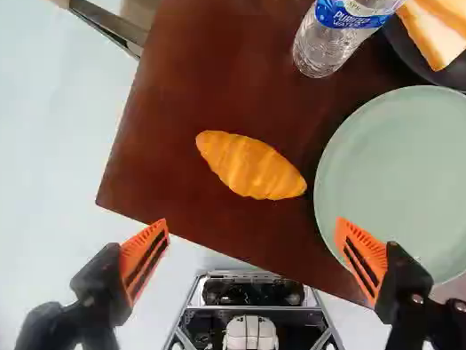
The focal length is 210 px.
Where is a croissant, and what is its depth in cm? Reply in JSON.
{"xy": [251, 167], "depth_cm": 23.7}
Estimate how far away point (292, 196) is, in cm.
26.3
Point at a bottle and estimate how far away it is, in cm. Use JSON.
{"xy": [336, 29], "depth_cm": 17.2}
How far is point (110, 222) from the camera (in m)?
1.078
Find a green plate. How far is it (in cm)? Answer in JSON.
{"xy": [412, 180], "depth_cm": 27.8}
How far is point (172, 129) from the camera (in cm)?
27.9
